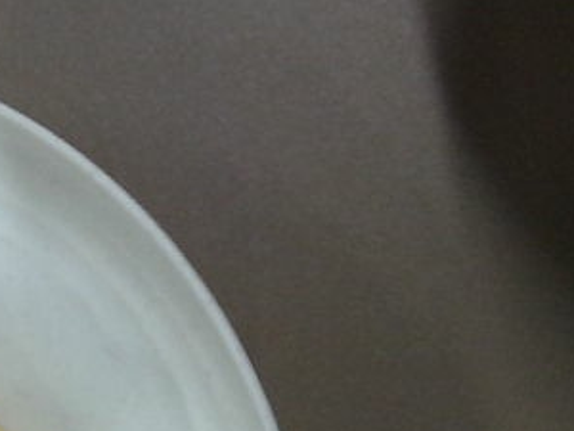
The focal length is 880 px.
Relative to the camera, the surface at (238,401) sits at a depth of 16.4 centimetres.
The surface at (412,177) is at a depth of 17.5 centimetres.
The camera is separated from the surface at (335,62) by 17.6 centimetres.
